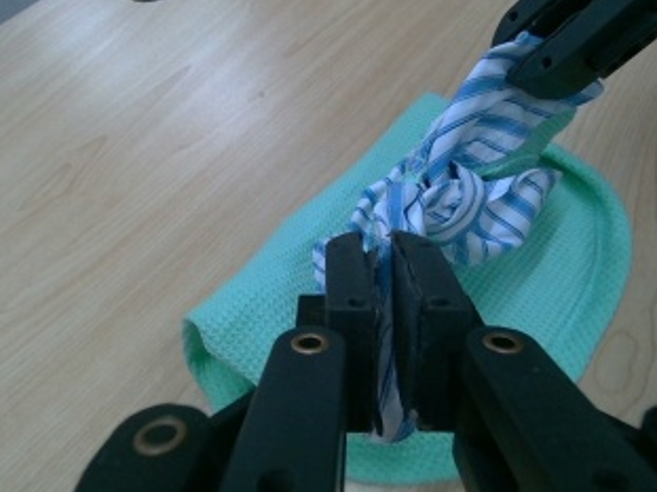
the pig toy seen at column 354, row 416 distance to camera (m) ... Not in the image.
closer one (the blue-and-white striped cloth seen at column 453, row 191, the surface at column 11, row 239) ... blue-and-white striped cloth seen at column 453, row 191
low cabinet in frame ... No.
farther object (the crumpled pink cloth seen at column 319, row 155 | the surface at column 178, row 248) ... Not in the image.
